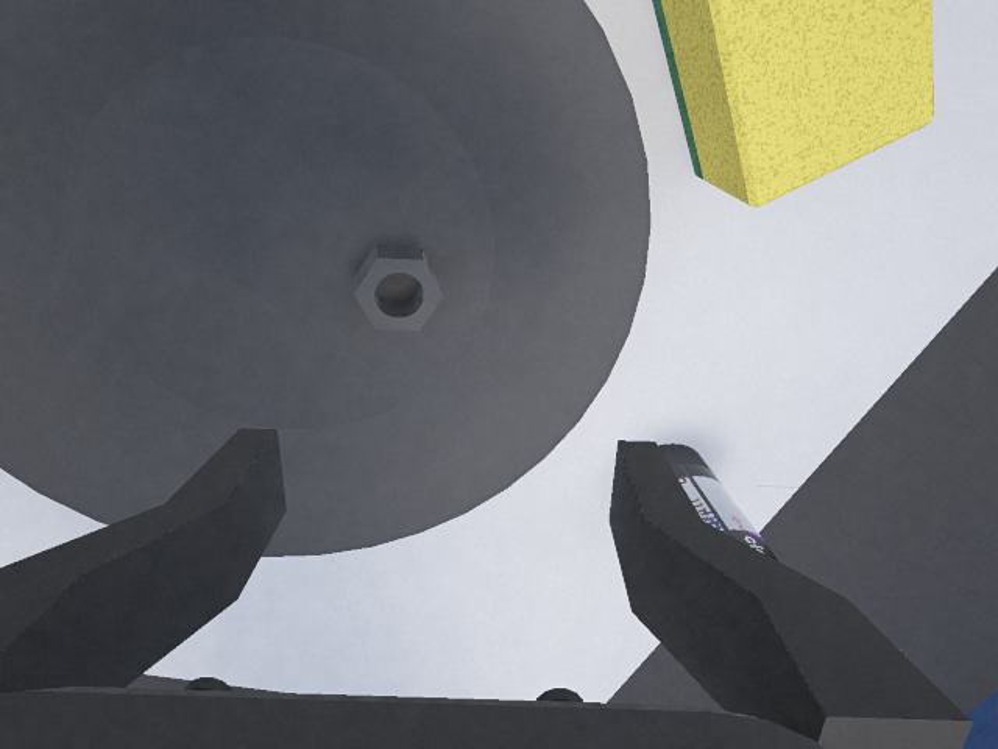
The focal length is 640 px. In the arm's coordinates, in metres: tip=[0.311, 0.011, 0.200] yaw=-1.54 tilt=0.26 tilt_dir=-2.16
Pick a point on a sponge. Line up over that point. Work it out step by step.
Sponge: pixel (794, 85)
Where the gripper would land: (408, 281)
Offset right in the image ≈ 0.107 m
Offset up in the image ≈ 0.069 m
Image right, in the arm's axes = (cos(yaw), sin(yaw)) = (cos(-1.54), sin(-1.54)) = (0.031, -1.000)
Image up, in the arm's axes = (-sin(yaw), cos(yaw)) = (1.000, 0.031)
Move = offset right · image right + offset up · image up = 0.107 · (0.031, -1.000) + 0.069 · (1.000, 0.031) = (0.072, -0.105) m
Target = tip + move = (0.311, 0.011) + (0.072, -0.105) = (0.383, -0.094) m
Distance to move = √(0.072² + (-0.105)²) = 0.127 m
Lined up already (within 0.02 m)? 0.127 ≥ 0.02, so no
